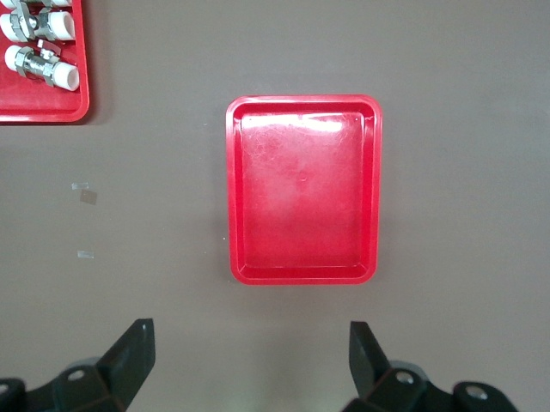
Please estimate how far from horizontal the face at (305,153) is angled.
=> 0°
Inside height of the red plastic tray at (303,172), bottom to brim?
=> 30 mm
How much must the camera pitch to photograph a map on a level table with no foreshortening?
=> 9°
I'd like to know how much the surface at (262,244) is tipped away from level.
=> 0°
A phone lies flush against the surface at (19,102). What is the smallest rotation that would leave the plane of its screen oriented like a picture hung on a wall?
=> 88°
